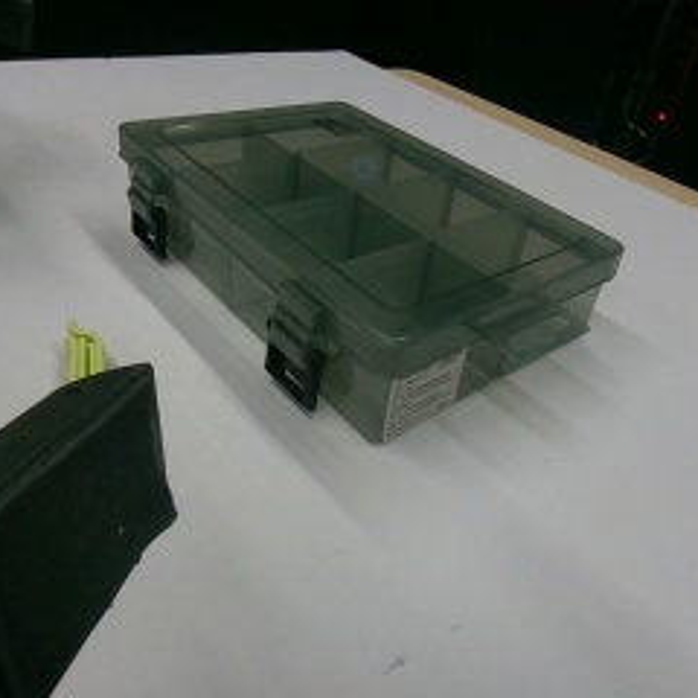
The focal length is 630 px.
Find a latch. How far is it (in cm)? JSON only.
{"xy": [298, 321], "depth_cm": 21.0}
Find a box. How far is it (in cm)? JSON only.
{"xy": [408, 280], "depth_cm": 25.5}
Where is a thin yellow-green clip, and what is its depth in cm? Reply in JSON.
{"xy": [82, 344], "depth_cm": 21.7}
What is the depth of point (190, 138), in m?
0.311
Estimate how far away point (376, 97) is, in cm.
54.1
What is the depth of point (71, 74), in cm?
47.7
